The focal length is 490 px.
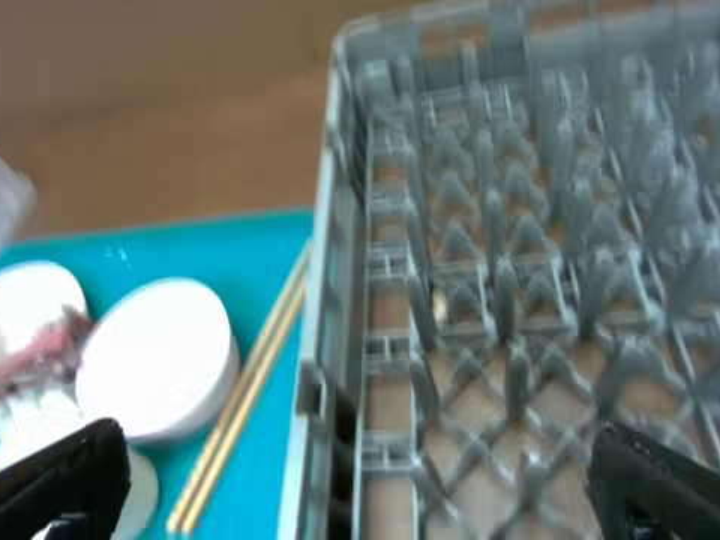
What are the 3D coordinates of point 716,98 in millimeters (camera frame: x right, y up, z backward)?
(271, 131, -369)

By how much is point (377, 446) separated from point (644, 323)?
19.1cm

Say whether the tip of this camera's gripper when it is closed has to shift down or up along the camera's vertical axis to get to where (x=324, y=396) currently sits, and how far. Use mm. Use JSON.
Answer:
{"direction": "down", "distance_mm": 35}

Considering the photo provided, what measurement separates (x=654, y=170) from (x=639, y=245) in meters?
0.072

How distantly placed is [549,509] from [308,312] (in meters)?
0.176

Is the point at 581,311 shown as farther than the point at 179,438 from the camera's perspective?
No

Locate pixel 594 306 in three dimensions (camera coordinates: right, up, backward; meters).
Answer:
(0.143, -0.022, -0.297)

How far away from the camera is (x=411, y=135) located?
45.6 cm

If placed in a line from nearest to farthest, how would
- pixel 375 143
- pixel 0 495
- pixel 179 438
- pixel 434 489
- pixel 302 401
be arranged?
pixel 0 495 → pixel 302 401 → pixel 434 489 → pixel 179 438 → pixel 375 143

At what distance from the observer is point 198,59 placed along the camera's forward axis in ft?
1.945

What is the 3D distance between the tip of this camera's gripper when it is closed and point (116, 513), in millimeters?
47

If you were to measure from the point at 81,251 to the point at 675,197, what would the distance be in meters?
0.526

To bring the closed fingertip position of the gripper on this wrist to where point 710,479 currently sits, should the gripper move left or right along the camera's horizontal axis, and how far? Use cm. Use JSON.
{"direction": "right", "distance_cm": 5.1}

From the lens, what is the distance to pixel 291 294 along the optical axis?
0.406 meters

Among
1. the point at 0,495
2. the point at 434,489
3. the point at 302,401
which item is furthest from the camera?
the point at 434,489

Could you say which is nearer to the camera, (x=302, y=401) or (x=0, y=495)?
(x=0, y=495)

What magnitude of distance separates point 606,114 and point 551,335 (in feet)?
0.684

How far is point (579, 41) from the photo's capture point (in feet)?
1.337

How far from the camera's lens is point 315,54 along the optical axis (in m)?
0.585

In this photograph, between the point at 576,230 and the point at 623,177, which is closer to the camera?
the point at 576,230

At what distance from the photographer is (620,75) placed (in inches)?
16.22

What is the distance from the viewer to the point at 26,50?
1.928ft

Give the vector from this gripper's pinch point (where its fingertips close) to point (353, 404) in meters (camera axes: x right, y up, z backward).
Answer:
(-0.004, -0.050, -0.212)

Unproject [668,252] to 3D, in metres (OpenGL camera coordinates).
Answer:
(0.213, 0.012, -0.336)

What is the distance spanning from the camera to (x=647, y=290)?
33.1 centimetres

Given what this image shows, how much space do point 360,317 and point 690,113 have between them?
307mm

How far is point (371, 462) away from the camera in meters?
0.313
